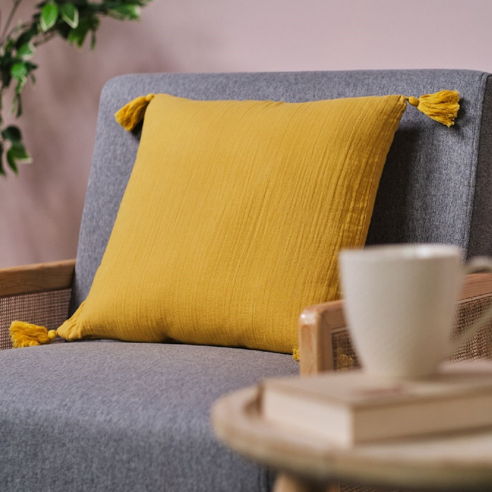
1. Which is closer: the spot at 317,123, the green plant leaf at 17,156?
The spot at 317,123
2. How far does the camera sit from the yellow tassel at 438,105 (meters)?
~1.56 metres
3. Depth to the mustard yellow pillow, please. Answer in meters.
~1.55 metres
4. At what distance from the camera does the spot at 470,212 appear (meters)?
~1.56 metres
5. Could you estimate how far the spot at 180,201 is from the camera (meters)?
~1.61 metres
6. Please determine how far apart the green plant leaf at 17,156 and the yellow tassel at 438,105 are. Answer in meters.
~0.82 metres
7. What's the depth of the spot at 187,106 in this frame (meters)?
~1.70 metres
